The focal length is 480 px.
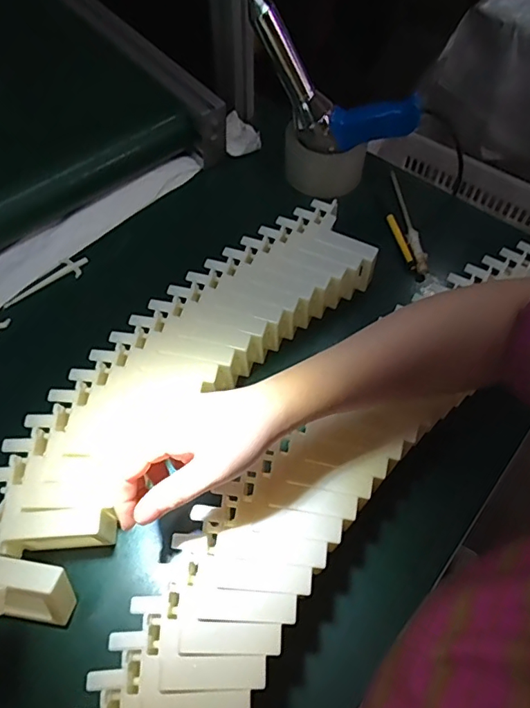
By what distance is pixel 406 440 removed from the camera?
42.1cm

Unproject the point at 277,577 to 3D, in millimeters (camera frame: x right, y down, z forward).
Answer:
(9, 170, 354)

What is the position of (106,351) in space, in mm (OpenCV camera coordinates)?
(-150, -1, 466)

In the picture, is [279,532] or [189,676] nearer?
[189,676]

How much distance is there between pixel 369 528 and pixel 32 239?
50.9 centimetres

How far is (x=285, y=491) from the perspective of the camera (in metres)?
0.39

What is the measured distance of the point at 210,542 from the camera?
37.6 centimetres

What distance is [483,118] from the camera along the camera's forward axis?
1437 millimetres

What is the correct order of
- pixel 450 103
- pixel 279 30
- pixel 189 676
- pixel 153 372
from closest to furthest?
pixel 189 676
pixel 153 372
pixel 279 30
pixel 450 103

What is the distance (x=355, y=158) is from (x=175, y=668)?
24.31 inches

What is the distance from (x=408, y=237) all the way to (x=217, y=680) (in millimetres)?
536

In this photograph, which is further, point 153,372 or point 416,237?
point 416,237

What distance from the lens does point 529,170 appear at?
145.8 cm

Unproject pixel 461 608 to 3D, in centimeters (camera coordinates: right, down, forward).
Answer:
(12.6, 16.3, 29.1)

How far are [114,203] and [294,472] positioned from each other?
17.63 inches

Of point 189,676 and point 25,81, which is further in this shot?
point 25,81

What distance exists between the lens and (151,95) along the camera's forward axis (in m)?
0.68

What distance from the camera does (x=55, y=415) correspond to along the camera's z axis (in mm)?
427

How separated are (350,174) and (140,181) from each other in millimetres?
283

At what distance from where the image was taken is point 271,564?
359 millimetres

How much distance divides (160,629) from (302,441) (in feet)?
0.59

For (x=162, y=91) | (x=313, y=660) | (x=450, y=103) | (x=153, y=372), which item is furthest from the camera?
(x=450, y=103)

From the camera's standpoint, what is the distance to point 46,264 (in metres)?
0.59
